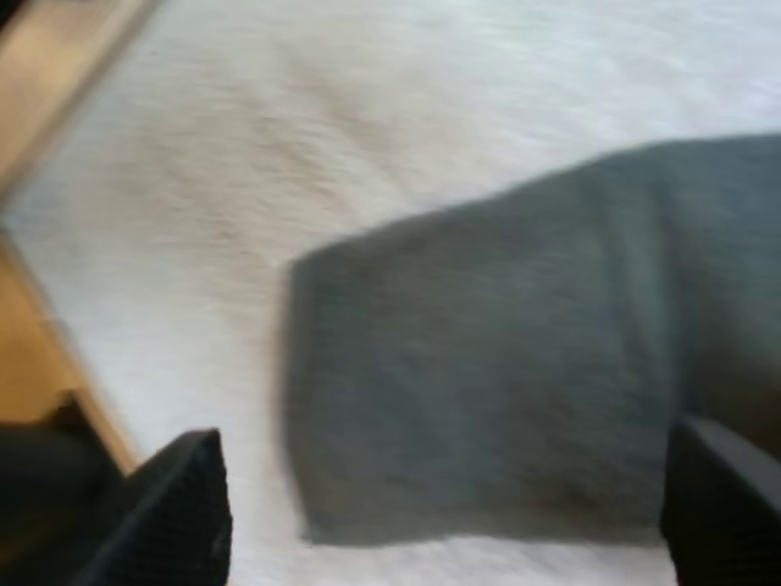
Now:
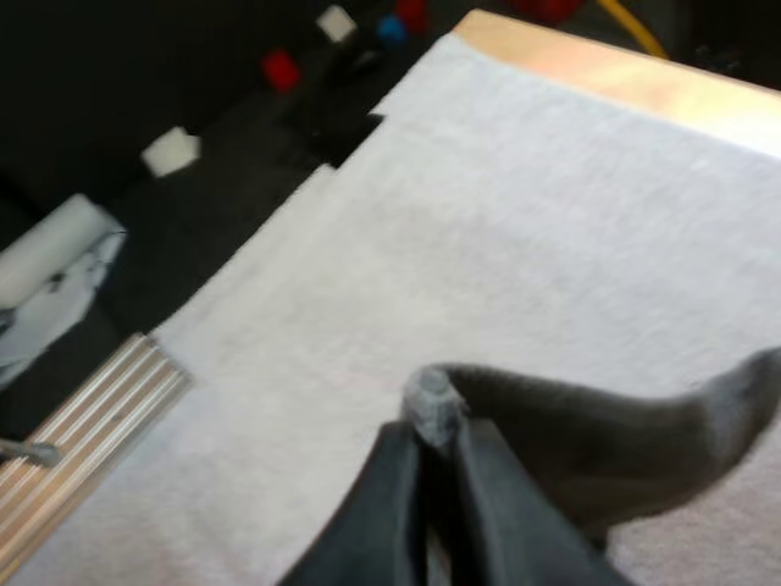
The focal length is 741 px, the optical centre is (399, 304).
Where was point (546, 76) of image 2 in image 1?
out of view
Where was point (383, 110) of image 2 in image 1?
out of view
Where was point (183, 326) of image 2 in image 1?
out of view
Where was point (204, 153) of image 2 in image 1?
out of view
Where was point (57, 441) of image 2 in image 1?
out of view
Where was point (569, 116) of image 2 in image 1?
out of view
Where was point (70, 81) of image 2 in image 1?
out of view
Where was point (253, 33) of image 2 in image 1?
out of view
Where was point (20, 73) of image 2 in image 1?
out of view
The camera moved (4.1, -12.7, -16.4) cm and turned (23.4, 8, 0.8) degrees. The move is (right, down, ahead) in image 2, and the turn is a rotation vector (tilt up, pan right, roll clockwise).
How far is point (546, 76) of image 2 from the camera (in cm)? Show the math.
Same point in image 1: out of view, so can't triangulate
Depth ≈ 69.6 cm
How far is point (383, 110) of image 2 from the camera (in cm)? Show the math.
Same point in image 1: out of view, so can't triangulate
Depth ≈ 74.7 cm
